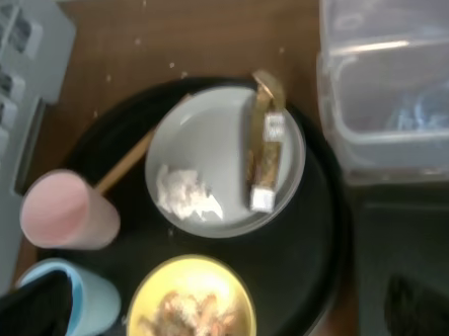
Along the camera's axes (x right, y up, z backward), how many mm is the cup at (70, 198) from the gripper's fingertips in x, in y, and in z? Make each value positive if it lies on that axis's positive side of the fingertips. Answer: [-166, 1, -255]
